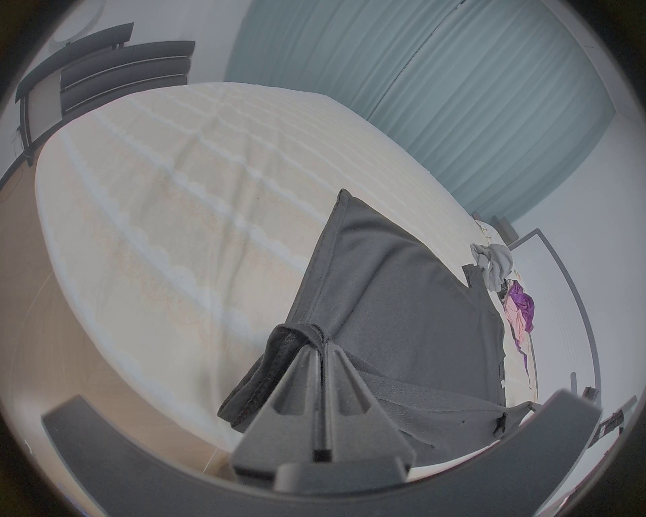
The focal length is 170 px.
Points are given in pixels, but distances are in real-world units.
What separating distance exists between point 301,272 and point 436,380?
21.4cm

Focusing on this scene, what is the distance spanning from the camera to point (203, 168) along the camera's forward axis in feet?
0.55

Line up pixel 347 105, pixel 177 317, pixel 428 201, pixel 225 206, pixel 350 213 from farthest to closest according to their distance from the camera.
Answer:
pixel 347 105 → pixel 428 201 → pixel 350 213 → pixel 225 206 → pixel 177 317

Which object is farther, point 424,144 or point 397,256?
point 424,144

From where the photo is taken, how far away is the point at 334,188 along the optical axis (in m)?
0.27

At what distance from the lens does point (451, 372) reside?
183mm

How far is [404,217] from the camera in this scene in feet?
1.13

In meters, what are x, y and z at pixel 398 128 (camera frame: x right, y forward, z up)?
(0.633, 1.167, 1.076)

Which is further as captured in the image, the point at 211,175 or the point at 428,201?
the point at 428,201

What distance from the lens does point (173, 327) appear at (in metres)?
0.09

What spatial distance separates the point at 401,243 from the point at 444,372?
0.20 meters

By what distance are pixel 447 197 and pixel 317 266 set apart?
111.9 cm

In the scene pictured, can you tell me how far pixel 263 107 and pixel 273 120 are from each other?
3.51 inches

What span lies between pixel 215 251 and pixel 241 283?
36mm

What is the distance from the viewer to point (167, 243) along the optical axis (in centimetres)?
11.7

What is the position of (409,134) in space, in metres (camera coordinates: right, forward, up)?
(0.728, 1.166, 1.032)

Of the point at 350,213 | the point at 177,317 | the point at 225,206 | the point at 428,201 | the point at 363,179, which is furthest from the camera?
the point at 428,201

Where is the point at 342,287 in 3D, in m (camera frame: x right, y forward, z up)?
(0.021, 0.174, -0.029)

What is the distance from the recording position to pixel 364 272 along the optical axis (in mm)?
195

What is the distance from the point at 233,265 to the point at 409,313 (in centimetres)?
20.5

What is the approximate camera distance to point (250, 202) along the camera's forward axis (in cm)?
17.8

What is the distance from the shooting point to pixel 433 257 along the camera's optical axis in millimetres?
301

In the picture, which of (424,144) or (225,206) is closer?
(225,206)
